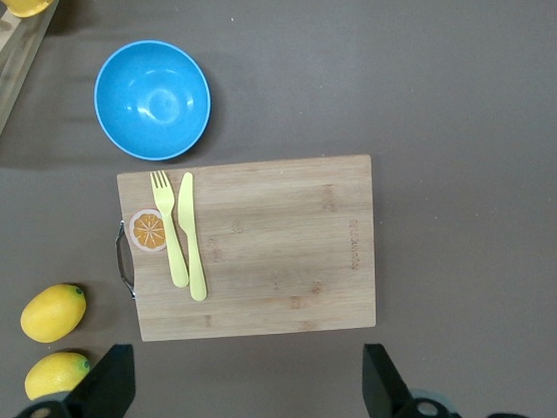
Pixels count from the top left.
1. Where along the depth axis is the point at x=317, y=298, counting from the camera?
531 mm
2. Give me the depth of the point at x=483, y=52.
486 mm
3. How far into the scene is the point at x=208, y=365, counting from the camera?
563 mm
